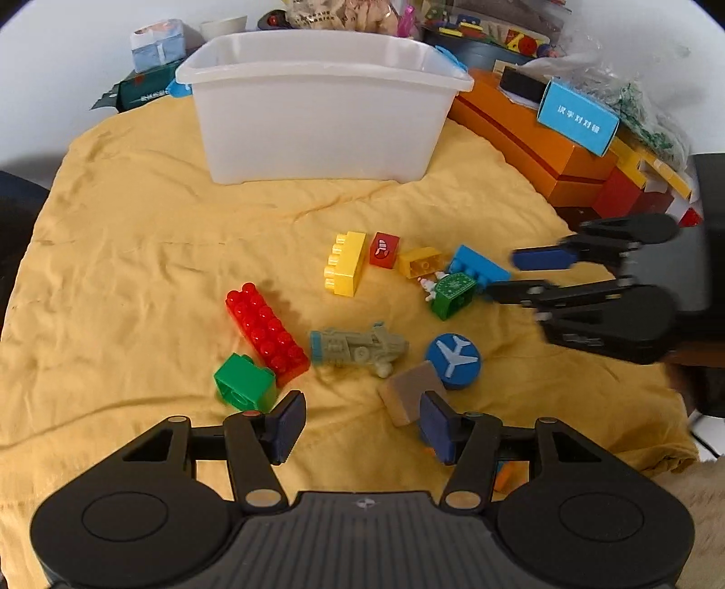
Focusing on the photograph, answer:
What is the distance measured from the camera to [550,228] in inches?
13.43

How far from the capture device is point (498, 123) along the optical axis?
16.40 inches

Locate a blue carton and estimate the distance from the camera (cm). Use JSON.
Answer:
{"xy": [578, 116], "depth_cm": 29.4}

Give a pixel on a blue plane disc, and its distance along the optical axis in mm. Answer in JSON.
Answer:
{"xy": [453, 360], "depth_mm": 221}

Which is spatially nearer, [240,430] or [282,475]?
[240,430]

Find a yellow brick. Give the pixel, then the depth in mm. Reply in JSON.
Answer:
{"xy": [344, 262], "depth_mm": 246}

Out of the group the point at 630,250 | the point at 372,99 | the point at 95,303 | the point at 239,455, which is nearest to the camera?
the point at 239,455

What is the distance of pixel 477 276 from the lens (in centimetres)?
26.1

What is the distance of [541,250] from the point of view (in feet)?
0.748

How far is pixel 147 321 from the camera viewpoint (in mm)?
217

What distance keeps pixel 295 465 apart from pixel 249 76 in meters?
0.294

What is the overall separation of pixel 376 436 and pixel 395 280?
12.7 centimetres

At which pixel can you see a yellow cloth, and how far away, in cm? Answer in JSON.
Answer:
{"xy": [136, 253], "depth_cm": 24.7}

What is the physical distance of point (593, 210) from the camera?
16.60 inches

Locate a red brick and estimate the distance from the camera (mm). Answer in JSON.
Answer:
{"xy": [265, 332], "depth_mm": 211}

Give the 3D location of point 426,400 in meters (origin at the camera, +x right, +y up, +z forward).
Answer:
(0.026, -0.033, 0.131)

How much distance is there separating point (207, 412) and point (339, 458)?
8.6cm

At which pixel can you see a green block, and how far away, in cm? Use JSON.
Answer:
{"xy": [245, 382], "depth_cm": 17.8}

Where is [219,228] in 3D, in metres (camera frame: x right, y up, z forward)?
(-0.128, 0.079, 0.275)

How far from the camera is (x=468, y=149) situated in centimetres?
40.5

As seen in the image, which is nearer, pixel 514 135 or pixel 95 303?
pixel 95 303

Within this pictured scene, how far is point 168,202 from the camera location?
28.8cm

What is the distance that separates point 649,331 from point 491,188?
11.31 inches
